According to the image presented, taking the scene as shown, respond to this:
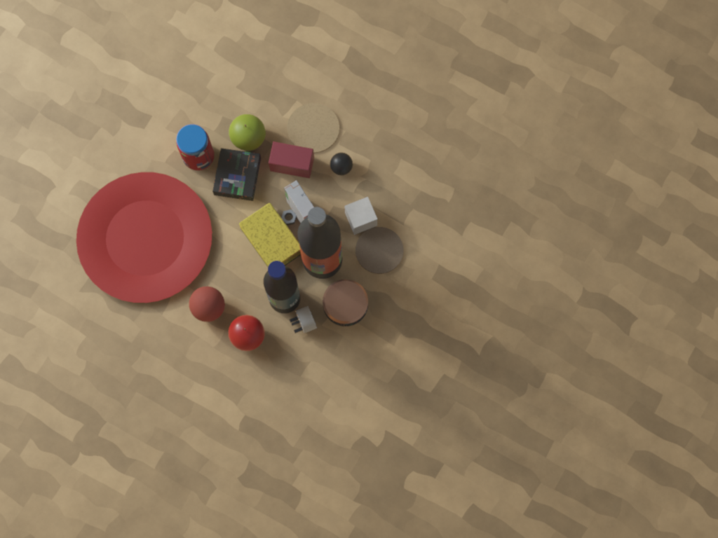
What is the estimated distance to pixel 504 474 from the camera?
2.370m

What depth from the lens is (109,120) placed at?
99.90 inches

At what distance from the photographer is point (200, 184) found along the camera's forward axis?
250.5 centimetres

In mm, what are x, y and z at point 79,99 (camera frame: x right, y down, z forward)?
(-549, -333, 2548)

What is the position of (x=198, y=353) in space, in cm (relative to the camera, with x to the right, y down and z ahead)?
(-30.0, 15.8, 242.6)

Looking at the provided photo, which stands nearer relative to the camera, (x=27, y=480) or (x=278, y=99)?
(x=27, y=480)

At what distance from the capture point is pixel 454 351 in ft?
7.955

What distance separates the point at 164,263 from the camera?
2.464 m

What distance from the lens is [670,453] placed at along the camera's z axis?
7.800 feet

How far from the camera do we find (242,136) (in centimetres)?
246.4

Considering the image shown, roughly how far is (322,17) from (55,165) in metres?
0.600

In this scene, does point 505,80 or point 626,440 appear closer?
point 626,440

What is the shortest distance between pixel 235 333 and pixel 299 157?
14.19 inches

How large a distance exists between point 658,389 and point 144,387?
3.135 feet

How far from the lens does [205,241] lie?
246.4 cm

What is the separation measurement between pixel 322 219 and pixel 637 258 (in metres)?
0.662
